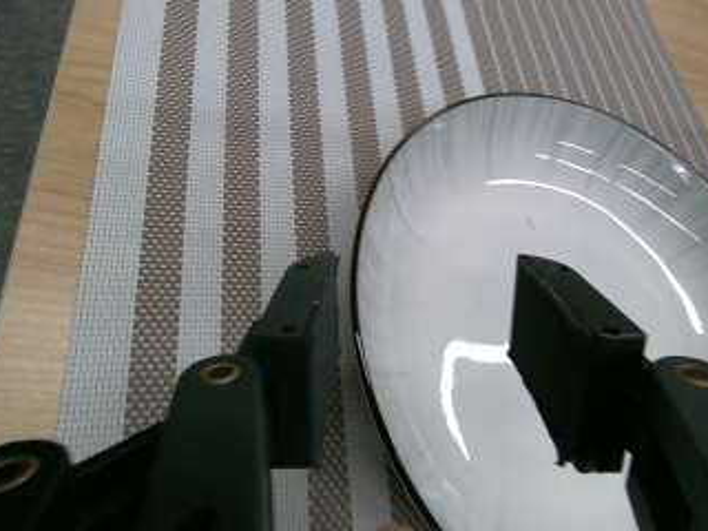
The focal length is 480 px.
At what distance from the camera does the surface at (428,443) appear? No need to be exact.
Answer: 12 centimeters
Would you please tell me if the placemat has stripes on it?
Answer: Yes, the placemat has stripes.
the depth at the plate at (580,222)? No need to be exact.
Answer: 19 centimeters
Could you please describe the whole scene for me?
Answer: A glossy, pale plate with a dark rim rests on a striped woven placemat, on a light wooden surface. The two dark jaws of a gripper reach in from the bottom of the view, with one over the plate and the other just beyond its left edge. Bright reflections shine on the plate, and a dark grey area is visible in the top left corner.
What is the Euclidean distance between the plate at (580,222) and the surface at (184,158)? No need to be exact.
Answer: 15 centimeters
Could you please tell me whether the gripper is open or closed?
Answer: The gripper is open.
